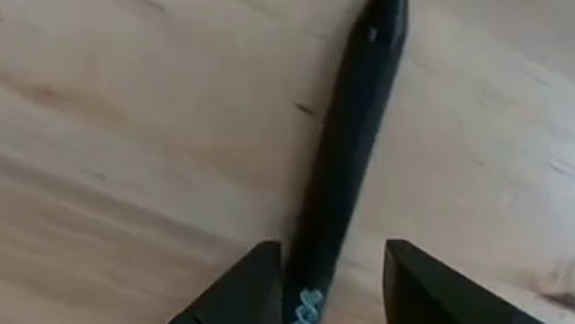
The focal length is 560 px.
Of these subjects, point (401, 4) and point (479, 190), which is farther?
point (479, 190)

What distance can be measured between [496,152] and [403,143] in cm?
2.0

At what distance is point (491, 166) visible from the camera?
11.6 centimetres

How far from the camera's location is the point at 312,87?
0.105m

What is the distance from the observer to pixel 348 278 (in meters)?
0.124

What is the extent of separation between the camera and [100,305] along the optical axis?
0.121 metres

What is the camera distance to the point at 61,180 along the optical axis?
0.355 feet

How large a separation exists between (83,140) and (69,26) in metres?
0.021

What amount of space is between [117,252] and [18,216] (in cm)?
2.1

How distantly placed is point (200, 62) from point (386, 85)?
0.034 metres

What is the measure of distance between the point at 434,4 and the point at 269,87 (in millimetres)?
33

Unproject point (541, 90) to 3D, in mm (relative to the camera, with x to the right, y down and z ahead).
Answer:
(50, -14, 110)

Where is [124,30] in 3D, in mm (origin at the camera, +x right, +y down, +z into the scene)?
(-29, -23, 98)

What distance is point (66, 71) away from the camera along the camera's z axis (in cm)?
10.0

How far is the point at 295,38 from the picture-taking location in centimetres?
10.1

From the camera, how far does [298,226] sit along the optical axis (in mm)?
114

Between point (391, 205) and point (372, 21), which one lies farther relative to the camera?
point (391, 205)

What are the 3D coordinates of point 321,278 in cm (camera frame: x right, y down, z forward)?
(0.7, 2.4, 11.4)

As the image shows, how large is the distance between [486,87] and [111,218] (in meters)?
0.079

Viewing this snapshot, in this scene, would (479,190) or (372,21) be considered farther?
(479,190)

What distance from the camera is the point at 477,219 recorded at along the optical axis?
12.1 cm
